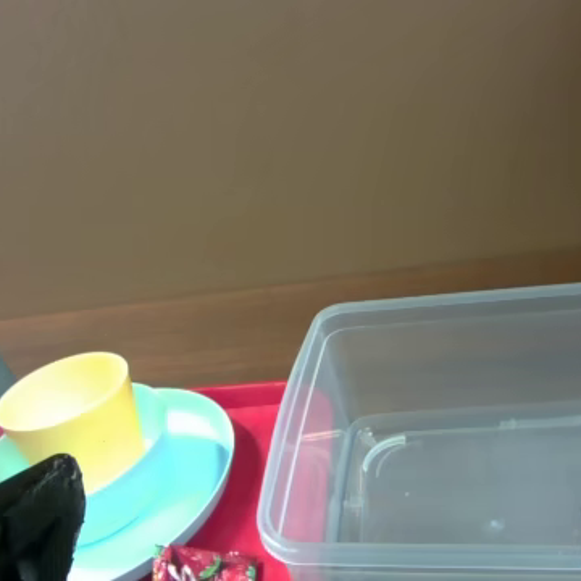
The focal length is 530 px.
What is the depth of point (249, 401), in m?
0.424
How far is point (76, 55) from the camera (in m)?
0.532
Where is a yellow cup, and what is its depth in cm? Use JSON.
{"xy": [65, 412], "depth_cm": 31.3}
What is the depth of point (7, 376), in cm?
46.7
